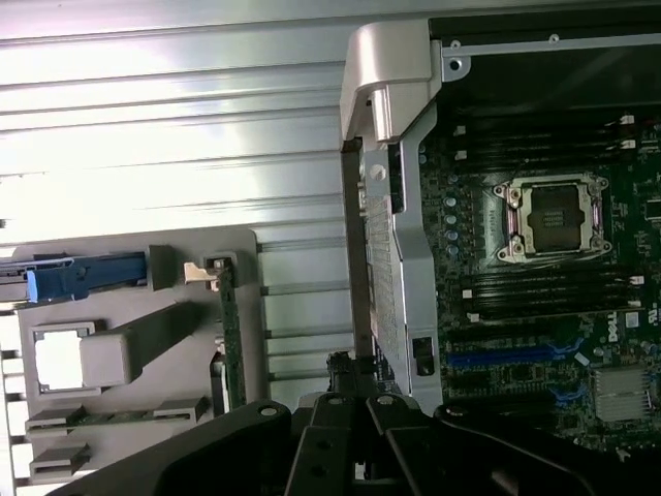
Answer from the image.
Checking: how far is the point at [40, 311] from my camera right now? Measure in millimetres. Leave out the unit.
361
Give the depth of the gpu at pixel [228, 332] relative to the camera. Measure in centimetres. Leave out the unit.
29.5
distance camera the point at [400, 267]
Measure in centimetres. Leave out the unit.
20.3
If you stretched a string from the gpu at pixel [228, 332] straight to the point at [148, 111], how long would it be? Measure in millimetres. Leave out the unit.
217
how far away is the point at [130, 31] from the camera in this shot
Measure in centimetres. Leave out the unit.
36.0
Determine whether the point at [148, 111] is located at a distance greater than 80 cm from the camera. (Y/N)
N
